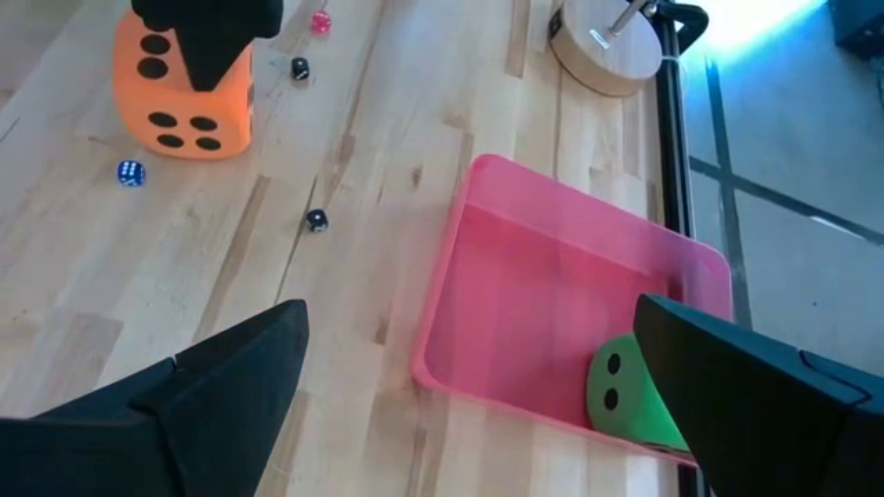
### If the image were spun a whole turn in its own plane, would the green die at (630, 416) lie to the left or right of the orange die at (188, 123)?
right

### If the wrist turned the camera toward the orange die at (188, 123), would it be turning left or right?
left

### A horizontal line sweeps up the photo from the bottom edge. Which of the green die at (630, 416) or the orange die at (188, 123) does it touch first?
the green die

